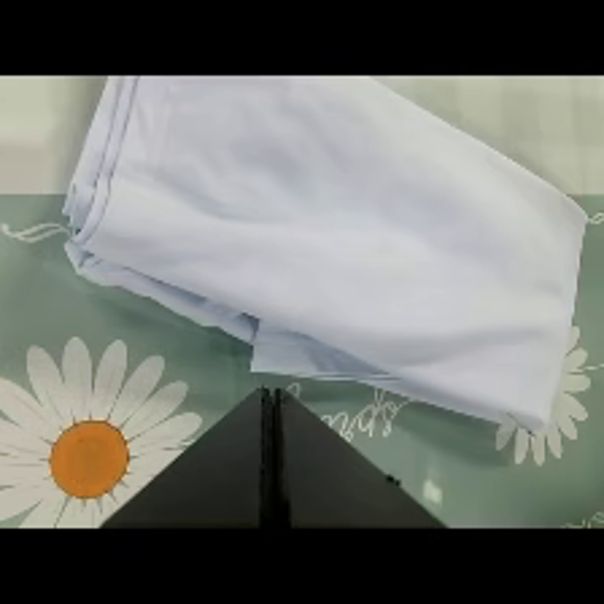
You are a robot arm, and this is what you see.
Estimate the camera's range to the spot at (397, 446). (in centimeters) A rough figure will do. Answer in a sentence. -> Along the camera's viewing axis, the spot at (397, 446) is 40 cm out.
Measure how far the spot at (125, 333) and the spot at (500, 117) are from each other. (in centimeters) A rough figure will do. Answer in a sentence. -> The vector from the spot at (125, 333) to the spot at (500, 117) has a length of 31 cm.
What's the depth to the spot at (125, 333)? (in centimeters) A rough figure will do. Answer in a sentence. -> In camera coordinates, the spot at (125, 333) has a depth of 33 cm.
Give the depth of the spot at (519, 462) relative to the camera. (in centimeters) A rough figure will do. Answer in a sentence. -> From the lens, the spot at (519, 462) is about 45 cm away.
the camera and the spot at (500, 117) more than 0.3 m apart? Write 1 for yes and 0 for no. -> 1
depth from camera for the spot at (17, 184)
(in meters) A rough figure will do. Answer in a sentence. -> The depth of the spot at (17, 184) is 0.31 m.
